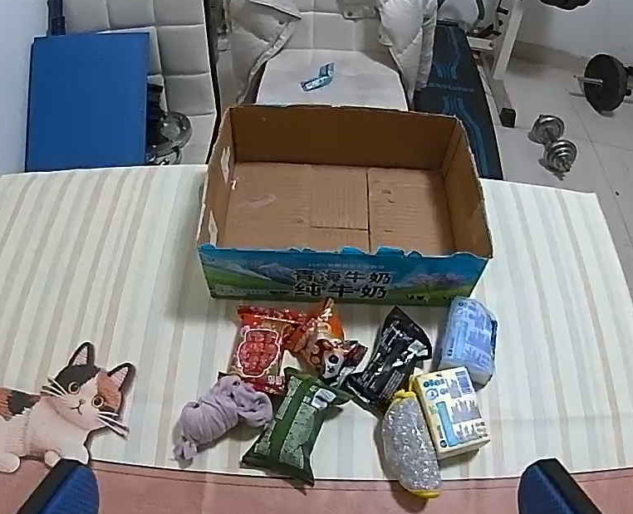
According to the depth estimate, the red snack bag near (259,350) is 54.4 centimetres from the camera.
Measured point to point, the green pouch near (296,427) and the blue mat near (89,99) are 89.4 centimetres apart.
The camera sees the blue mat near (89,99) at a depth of 102.1 centimetres.
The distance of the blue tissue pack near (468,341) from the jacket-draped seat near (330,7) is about 113.8 centimetres.
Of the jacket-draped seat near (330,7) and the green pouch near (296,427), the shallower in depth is the green pouch.
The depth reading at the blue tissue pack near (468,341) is 55.2 centimetres.
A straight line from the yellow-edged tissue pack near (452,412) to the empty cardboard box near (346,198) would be 33.3 centimetres long.
